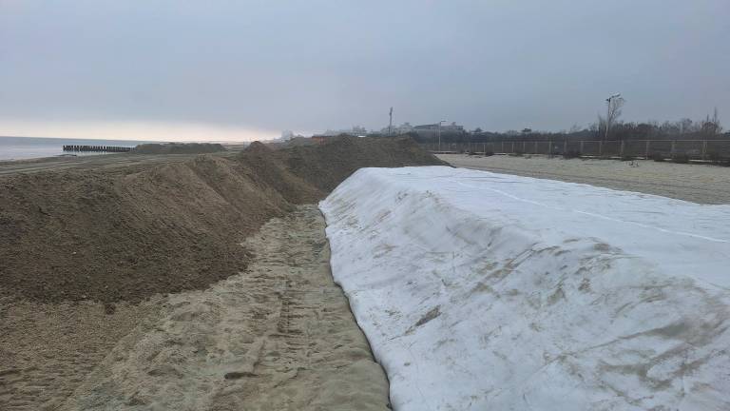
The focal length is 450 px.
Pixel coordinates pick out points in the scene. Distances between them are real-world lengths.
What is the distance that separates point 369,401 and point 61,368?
285 centimetres

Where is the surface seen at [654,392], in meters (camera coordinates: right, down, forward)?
(1.63, 1.05, 2.56)

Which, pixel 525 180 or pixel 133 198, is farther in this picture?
pixel 525 180

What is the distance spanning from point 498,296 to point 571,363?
1251mm

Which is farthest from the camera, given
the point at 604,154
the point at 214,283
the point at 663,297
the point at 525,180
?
the point at 604,154

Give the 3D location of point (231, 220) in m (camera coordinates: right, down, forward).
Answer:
(-3.27, 0.36, 11.14)

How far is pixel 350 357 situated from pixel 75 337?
2.87m

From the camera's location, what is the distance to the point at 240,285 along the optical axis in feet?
23.1

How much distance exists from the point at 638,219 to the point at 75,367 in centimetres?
636

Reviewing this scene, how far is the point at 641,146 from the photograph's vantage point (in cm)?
3431

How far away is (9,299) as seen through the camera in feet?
16.3

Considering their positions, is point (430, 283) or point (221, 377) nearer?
point (221, 377)

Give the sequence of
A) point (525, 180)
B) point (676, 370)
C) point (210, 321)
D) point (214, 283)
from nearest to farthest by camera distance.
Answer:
point (676, 370) < point (210, 321) < point (214, 283) < point (525, 180)

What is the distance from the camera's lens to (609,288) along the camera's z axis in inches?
136

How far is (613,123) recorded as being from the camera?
190ft

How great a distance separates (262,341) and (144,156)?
1547 inches

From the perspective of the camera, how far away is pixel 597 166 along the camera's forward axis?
29000 mm

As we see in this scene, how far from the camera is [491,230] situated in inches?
212

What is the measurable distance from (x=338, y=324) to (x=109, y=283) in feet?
10.0

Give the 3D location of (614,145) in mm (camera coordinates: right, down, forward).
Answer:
(19952, -4827, 36375)

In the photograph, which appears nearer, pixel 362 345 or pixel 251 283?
pixel 362 345

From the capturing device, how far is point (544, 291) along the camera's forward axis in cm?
390

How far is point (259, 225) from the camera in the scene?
12164mm
